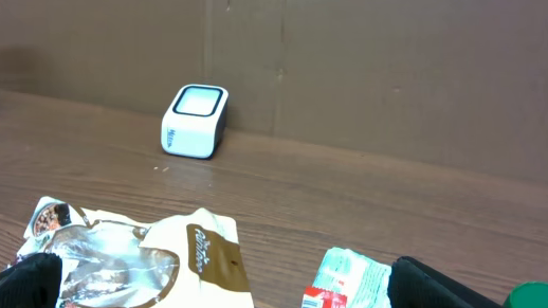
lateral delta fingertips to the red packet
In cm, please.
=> 8.0 cm to the right to line up with the red packet.
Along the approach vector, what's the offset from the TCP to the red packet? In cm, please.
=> 12.9 cm more.
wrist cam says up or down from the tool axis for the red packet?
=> Should be down.
